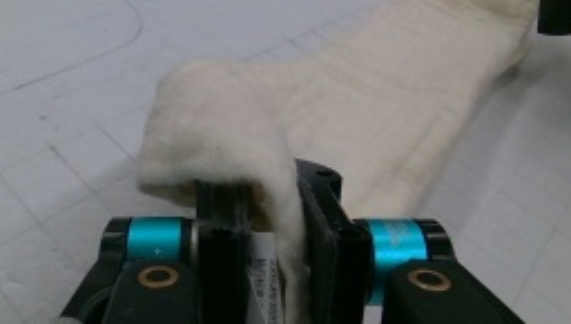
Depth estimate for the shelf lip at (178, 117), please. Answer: not found
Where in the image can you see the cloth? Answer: (369, 101)
